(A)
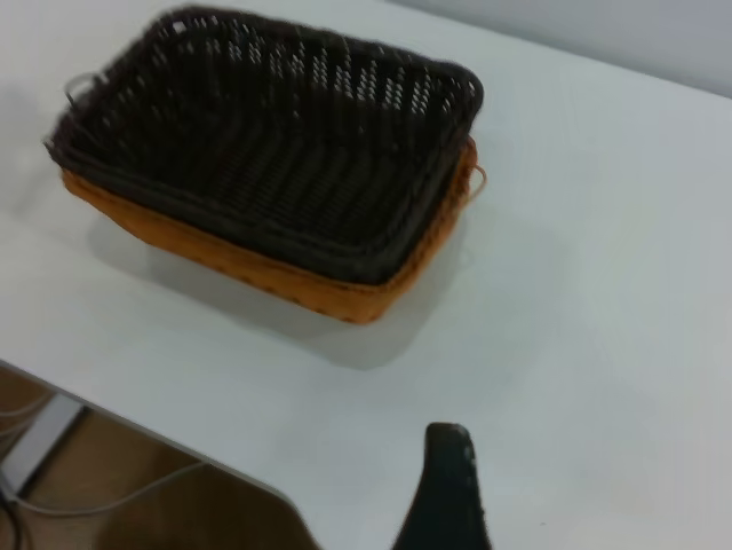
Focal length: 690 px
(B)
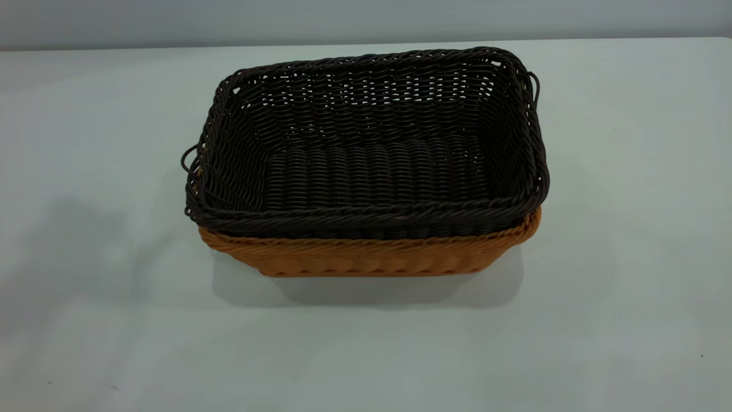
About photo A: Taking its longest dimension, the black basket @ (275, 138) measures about 11.7 inches.
